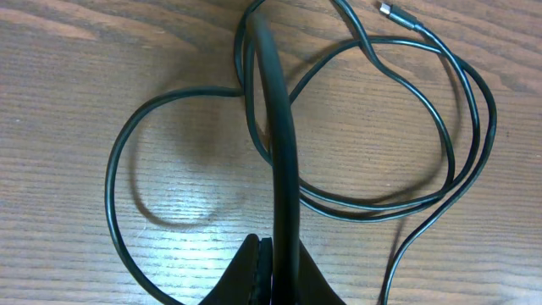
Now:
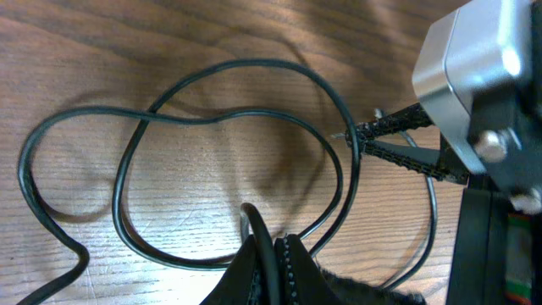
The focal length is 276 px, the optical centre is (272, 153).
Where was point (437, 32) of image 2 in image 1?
out of view
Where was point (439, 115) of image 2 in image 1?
moved
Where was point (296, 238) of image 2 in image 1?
on the gripper
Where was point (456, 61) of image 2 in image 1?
out of view
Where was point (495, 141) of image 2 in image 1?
out of view
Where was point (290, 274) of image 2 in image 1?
on the gripper
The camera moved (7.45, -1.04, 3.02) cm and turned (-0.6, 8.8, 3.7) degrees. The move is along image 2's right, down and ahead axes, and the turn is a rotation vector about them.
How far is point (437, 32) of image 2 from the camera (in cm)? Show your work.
In image 1: out of view, so can't triangulate
Depth by eye ≈ 8.1 cm
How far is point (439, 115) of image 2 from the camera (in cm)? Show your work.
In image 1: it moved, so can't triangulate
Depth by eye ≈ 7.8 cm
